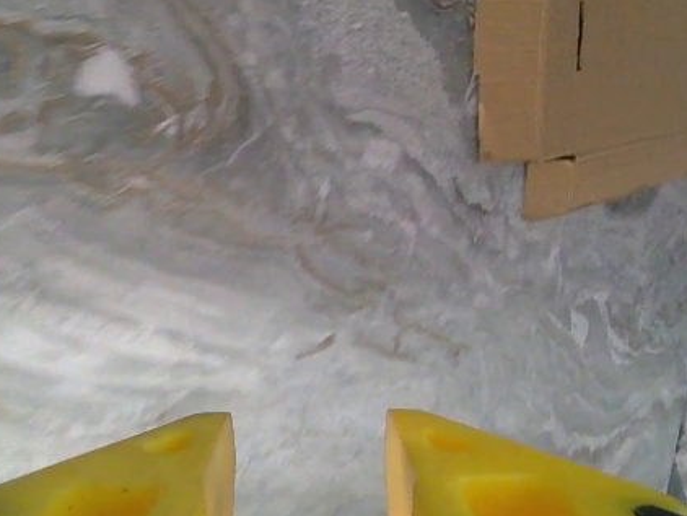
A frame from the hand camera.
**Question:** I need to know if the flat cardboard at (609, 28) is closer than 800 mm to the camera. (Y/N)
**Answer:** Y

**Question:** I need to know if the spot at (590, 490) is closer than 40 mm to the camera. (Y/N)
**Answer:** N

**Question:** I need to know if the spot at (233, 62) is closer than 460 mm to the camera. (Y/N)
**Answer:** Y

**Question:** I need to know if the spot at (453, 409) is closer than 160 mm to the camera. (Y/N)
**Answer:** N

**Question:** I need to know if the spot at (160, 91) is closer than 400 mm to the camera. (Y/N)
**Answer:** Y

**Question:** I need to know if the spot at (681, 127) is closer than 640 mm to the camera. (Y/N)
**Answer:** Y

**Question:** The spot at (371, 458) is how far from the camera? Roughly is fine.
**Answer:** approx. 333 mm

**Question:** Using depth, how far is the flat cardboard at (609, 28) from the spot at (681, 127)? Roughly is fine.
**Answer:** approx. 148 mm

